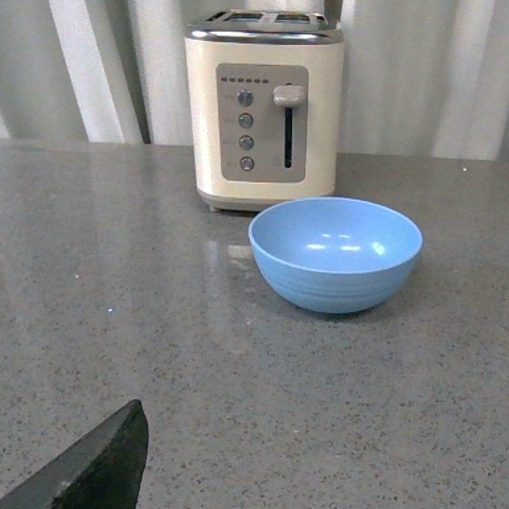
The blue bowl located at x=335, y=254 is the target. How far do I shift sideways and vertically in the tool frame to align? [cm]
Right: 1.2 centimeters, down: 12.6 centimeters

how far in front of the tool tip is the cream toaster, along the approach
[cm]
44.5 centimeters

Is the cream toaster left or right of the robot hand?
Left

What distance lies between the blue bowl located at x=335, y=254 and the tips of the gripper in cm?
38.2 centimeters

